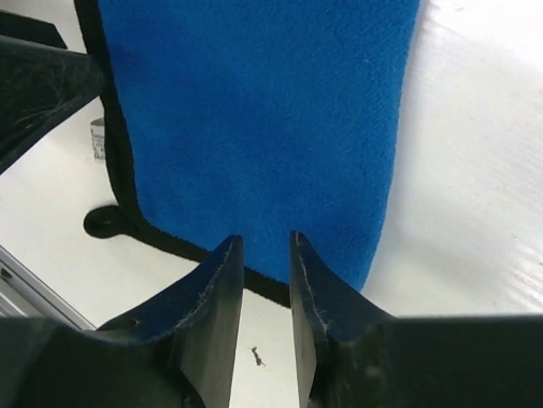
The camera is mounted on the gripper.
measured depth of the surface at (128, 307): 0.274 m
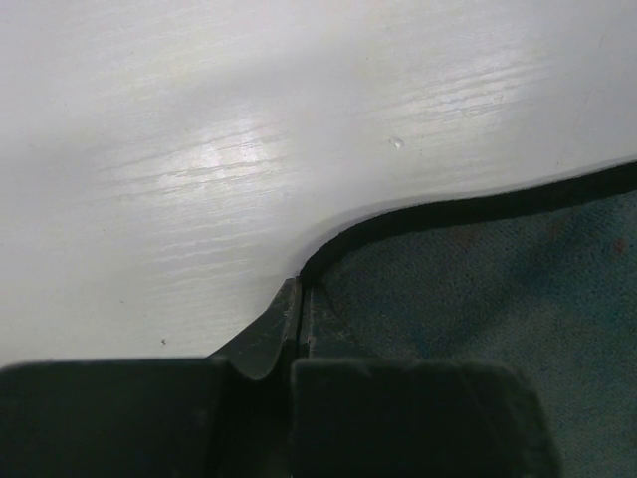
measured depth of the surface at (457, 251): 0.150 m
